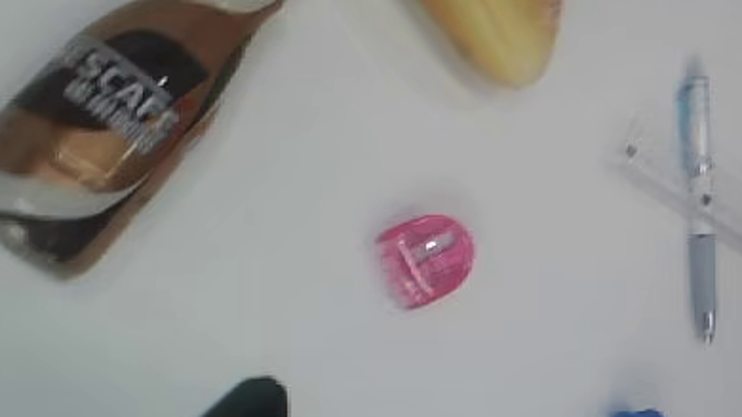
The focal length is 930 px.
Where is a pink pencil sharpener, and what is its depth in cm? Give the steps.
Position in the image: (425, 252)
Endpoints: (386, 273), (472, 244)
Apparent size = √((472 - 386)² + (273 - 244)²) = 91 px
Physical size ≈ 4.0 cm
Distance from the camera = focal length · physical size / apparent size = 930 · 4.0 / 91 = 40.9 cm
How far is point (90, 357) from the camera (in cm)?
36.2
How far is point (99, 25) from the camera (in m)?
0.336
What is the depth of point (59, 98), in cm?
32.0
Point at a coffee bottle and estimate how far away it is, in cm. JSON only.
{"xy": [71, 160], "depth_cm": 31.5}
